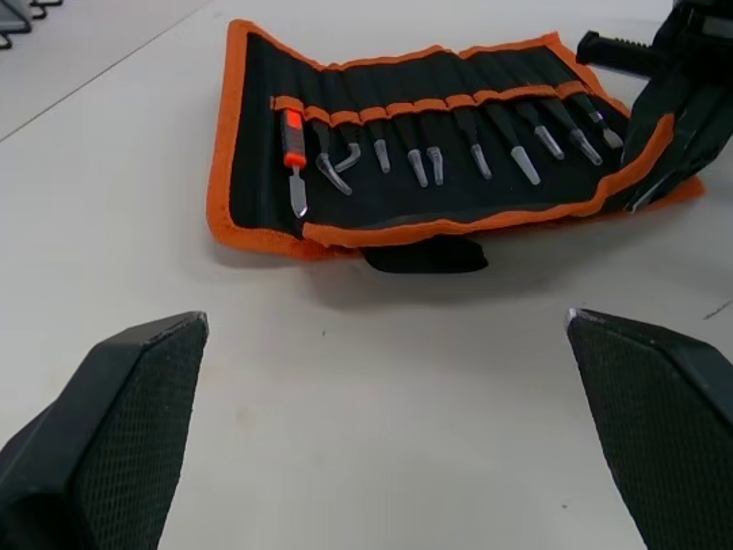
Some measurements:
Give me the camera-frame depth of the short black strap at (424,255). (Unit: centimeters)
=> 19.9cm
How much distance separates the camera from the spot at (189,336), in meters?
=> 0.090m
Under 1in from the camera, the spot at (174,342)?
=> no
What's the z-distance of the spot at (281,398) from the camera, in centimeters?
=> 15.6cm
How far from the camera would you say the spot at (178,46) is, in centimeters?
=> 33.1cm
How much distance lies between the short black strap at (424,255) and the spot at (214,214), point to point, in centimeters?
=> 8.1cm
